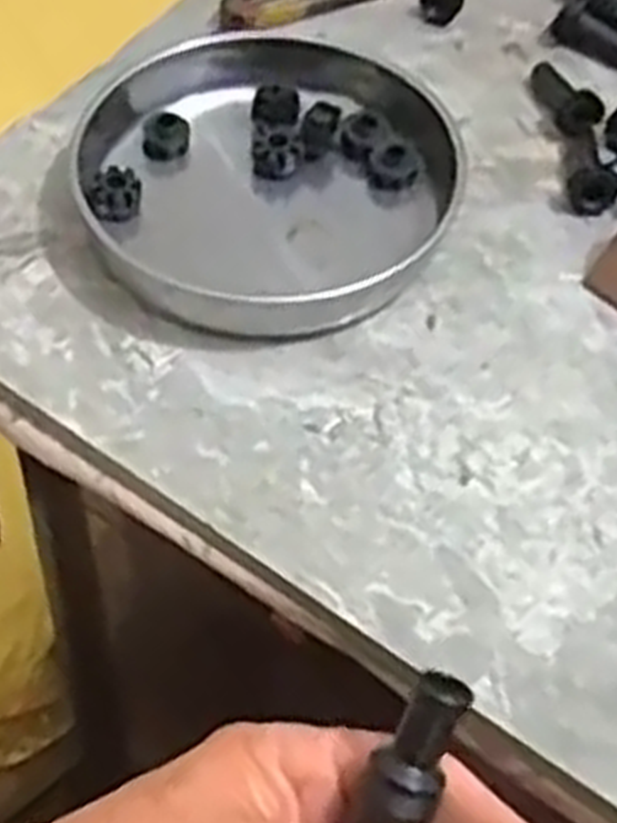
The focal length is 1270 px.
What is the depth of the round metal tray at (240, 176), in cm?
47.8
